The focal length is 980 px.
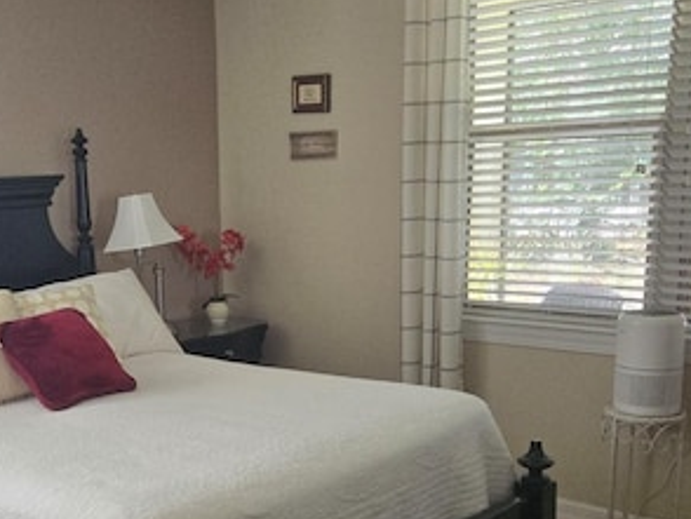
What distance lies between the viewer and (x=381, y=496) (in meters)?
2.51

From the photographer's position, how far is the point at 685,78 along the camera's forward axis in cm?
369

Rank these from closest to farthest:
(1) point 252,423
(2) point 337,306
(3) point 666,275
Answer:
(1) point 252,423, (3) point 666,275, (2) point 337,306

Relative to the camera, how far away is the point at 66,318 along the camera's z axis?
10.6 feet

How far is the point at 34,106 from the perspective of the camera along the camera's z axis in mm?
4092

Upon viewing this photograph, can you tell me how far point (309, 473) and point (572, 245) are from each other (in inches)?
77.0

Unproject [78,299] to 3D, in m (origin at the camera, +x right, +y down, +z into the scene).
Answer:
(-0.98, 0.14, 3.54)

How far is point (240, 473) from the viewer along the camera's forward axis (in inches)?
89.8

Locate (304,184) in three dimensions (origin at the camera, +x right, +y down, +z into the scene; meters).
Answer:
(-0.20, -0.35, 4.68)

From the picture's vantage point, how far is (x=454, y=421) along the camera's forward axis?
9.42ft

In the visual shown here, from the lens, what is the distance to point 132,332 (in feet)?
12.3

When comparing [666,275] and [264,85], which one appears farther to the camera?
[264,85]

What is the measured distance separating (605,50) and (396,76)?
2.88 feet

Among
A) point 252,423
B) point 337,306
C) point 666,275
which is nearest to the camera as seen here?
point 252,423

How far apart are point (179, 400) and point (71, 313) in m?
0.55

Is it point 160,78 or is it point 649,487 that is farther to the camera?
point 160,78

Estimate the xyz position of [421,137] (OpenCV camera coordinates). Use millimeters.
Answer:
(296, -484, 4141)

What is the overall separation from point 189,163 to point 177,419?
2.23 m

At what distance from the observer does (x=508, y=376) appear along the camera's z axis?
4166mm

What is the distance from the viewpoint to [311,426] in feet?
8.81

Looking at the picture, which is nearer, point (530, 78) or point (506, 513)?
point (506, 513)

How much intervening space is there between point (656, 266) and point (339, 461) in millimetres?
1788

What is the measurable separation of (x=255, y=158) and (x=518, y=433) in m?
1.81
